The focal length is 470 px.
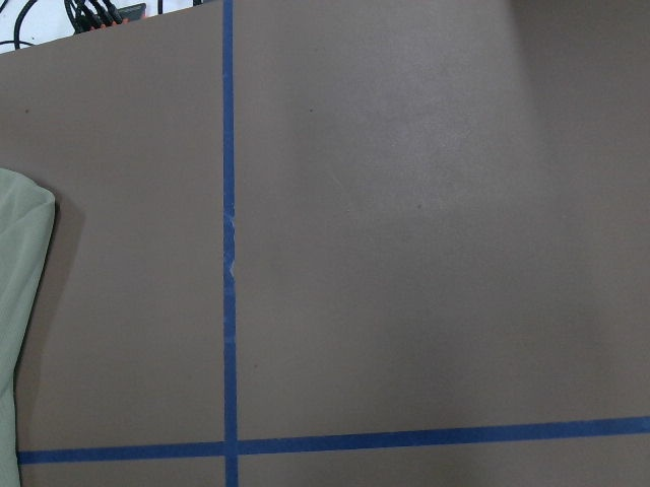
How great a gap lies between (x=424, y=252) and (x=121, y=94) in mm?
324

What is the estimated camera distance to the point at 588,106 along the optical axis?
0.353 metres

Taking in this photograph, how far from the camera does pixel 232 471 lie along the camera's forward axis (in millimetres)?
341

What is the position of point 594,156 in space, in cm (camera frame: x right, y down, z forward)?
(19.6, -6.2, 34.3)

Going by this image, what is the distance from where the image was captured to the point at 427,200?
36.1 centimetres

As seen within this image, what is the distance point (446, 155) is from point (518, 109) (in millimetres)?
66

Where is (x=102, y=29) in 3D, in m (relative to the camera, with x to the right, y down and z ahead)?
(-0.229, -0.217, 0.478)

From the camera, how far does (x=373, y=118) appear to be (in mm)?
388

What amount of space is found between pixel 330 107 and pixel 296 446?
0.270 m

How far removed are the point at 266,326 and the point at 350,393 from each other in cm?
8.1

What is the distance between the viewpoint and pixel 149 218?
0.409m

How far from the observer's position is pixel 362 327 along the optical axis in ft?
1.138

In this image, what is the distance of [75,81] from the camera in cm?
46.7

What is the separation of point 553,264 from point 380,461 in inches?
7.17

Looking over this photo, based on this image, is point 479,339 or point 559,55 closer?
point 479,339

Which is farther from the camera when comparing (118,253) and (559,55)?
(118,253)

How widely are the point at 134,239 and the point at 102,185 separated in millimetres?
67

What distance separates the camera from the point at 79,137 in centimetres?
44.8

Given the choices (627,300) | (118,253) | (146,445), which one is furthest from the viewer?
(118,253)

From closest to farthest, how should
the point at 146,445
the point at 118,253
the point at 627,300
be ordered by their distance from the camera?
the point at 627,300 → the point at 146,445 → the point at 118,253

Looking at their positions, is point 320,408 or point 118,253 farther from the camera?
point 118,253

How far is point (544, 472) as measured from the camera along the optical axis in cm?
30.0

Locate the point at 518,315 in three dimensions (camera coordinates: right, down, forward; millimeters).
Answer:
(134, 51, 327)
